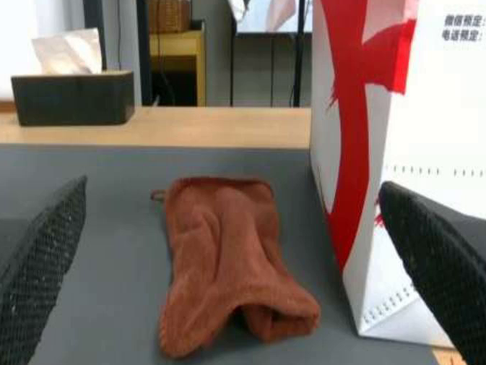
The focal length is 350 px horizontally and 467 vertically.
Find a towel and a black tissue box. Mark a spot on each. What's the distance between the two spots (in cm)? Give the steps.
Towel: pixel (228, 268), depth ≈ 24.7 cm
Black tissue box: pixel (48, 98), depth ≈ 73.3 cm
Difference across the image ≈ 37.8 cm
Depth difference = 73.3 − 24.7 = 48.6 cm
Straight-line distance = √(difference across the image² + depth difference²) = √(37.8² + 48.6²) = 61.6 cm
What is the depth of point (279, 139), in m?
0.639
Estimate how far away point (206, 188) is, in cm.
37.8
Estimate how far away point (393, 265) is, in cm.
22.6
